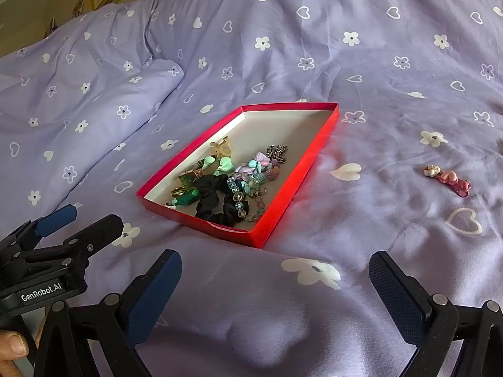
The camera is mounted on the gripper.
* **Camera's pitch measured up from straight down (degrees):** 55°
